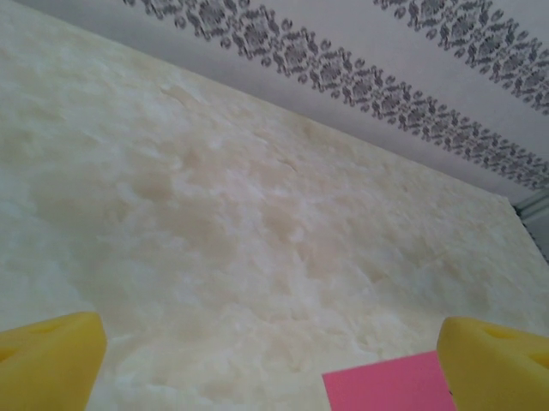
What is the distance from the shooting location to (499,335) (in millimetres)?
77

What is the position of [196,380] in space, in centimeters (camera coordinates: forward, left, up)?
(23.8, 5.2, -12.2)

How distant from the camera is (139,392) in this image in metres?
0.22

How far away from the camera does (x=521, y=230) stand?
0.70 metres

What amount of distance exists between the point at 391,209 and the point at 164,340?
368mm

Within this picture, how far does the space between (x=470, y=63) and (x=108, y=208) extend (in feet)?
1.75

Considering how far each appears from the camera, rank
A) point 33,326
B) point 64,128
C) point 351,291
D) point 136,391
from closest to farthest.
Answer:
point 33,326 → point 136,391 → point 64,128 → point 351,291

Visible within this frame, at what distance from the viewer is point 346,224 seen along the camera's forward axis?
0.42 m

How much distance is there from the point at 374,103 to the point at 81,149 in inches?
16.76

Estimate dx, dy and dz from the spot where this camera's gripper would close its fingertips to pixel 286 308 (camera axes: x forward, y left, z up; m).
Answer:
(0.213, -0.015, -0.057)

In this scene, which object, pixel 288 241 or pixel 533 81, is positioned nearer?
pixel 288 241

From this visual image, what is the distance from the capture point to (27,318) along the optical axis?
210mm

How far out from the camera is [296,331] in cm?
29.9

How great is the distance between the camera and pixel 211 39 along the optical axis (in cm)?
42.9

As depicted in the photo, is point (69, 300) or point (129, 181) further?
point (129, 181)

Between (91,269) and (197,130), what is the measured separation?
0.650 feet

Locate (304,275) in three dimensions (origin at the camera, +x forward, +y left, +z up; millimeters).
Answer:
(340, -36, -67)

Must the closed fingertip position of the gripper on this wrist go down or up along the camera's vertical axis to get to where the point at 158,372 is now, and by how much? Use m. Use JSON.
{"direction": "down", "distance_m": 0.078}

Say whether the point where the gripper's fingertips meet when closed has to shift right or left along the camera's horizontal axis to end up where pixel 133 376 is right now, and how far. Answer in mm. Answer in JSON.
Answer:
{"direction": "left", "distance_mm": 90}

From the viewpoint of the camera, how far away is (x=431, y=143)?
61.9 cm

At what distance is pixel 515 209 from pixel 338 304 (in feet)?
2.34

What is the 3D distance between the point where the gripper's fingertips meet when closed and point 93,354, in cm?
4.8

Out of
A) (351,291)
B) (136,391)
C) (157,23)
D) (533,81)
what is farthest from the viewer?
(533,81)

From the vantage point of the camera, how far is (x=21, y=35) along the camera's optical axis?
1.108ft

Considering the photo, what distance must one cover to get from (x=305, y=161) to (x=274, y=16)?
7.26 inches

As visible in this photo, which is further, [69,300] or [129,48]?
[129,48]

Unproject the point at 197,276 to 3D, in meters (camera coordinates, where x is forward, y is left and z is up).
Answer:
(0.283, 0.060, -0.057)
